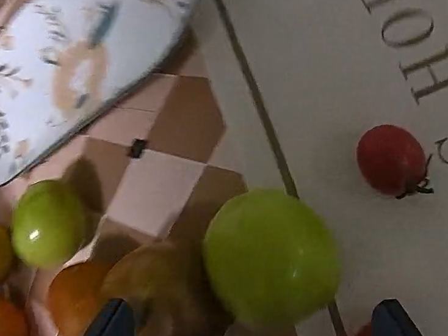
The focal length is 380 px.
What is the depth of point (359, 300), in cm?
16.7
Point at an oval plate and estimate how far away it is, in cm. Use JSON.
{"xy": [116, 8], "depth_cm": 22.7}
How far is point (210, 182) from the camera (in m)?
0.20
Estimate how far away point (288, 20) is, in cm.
18.3
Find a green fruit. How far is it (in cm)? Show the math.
Position in the image: (269, 251)
Endpoints: (233, 198), (306, 317)
Apparent span = √((306 - 233)² + (317 - 198)²) = 140 px
Real span ≈ 5.7 cm
Depth = focal length · real span / apparent span = 380 · 5.7 / 140 = 15.5 cm
